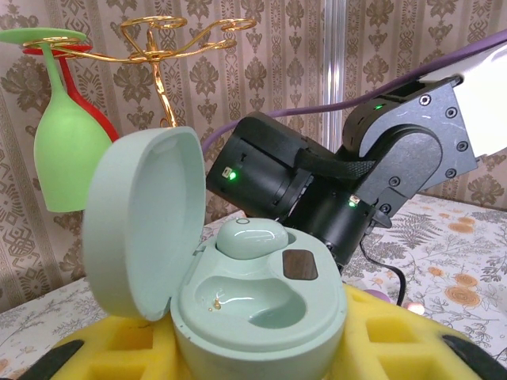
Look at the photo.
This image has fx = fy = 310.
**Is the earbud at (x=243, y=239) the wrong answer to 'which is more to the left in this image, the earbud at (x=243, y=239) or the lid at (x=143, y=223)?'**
yes

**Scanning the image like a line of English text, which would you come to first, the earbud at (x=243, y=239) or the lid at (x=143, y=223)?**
the lid

